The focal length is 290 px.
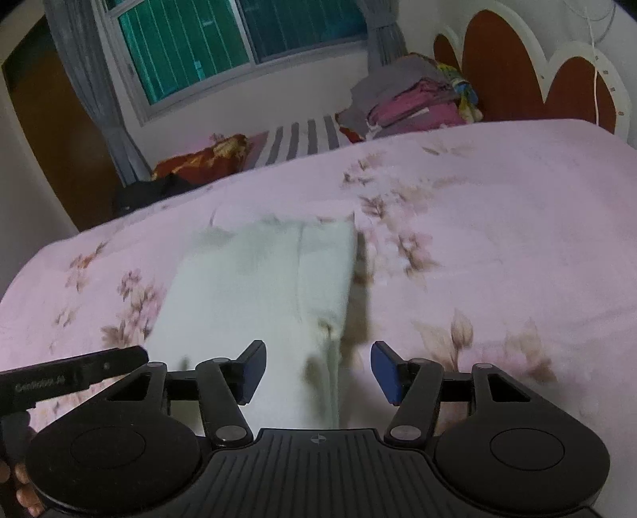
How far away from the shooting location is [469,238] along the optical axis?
27.3cm

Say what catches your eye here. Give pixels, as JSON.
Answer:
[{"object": "window", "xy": [239, 40]}]

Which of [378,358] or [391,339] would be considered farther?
[391,339]

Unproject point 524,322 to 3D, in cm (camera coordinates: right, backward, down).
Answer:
(17.3, -19.2, 3.8)

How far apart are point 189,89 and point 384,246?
6.193ft

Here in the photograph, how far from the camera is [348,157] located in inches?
18.34

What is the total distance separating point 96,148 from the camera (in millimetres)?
1548

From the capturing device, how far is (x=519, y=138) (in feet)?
1.276

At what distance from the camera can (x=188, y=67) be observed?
1.405 m

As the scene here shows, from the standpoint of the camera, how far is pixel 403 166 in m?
0.405

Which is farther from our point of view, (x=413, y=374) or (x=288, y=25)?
(x=288, y=25)

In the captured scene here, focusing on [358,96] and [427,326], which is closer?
[427,326]

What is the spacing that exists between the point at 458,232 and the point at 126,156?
206.3 cm

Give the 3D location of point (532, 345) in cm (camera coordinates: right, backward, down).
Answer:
(17.0, -17.6, 5.4)

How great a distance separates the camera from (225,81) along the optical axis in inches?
58.35

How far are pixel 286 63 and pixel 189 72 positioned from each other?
0.635 m

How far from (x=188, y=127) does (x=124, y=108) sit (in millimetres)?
530

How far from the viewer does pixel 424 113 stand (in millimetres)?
1000
